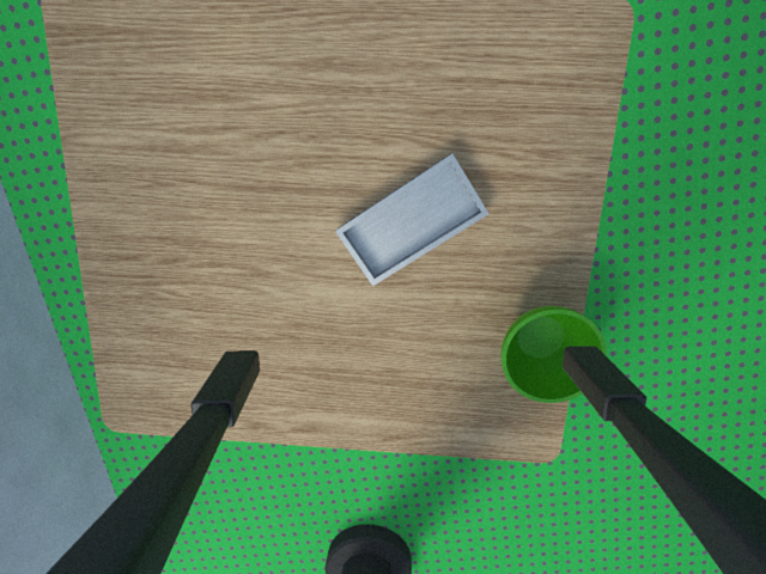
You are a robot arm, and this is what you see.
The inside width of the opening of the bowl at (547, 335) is 3.0 inches.
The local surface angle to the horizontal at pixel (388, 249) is 0°.
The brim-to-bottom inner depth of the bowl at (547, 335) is 1.6 inches.
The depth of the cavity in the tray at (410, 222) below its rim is 0.5 inches.
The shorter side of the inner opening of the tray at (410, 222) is 1.9 inches.
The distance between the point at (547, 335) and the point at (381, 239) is 6.7 inches.
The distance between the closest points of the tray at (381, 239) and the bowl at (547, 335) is 3.3 inches.
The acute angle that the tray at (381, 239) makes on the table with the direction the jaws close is 33°.
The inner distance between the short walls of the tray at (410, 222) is 4.1 inches.
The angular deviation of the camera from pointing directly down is 17°.
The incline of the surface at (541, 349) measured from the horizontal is 0°.
